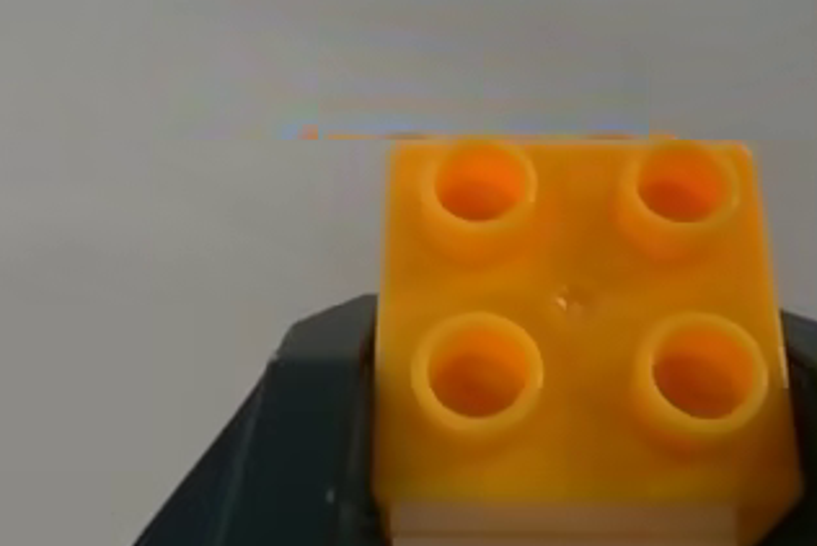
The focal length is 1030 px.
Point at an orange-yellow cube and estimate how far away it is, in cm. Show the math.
Pixel: (580, 350)
Edge pixels: (376, 370), (787, 370)
Size in the image = 787 - 376 = 411 px
Physical size ≈ 3.2 cm
Depth = focal length × physical size / size in the image = 1030 × 3.2 / 411 = 8.0 cm
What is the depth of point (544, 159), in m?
0.09
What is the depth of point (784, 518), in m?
0.08
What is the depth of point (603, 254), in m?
0.09
